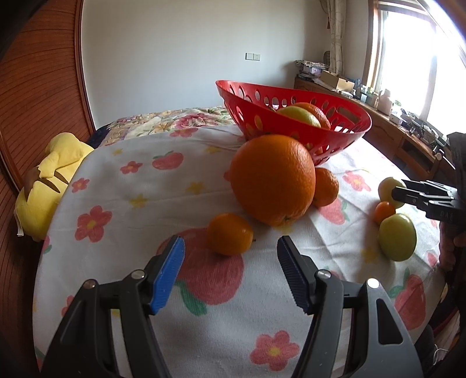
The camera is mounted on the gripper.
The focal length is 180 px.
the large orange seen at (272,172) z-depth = 5.1 inches
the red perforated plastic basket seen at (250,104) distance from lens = 6.5 inches
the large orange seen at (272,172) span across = 2.8 inches
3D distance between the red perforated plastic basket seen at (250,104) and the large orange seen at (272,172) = 3.3 inches
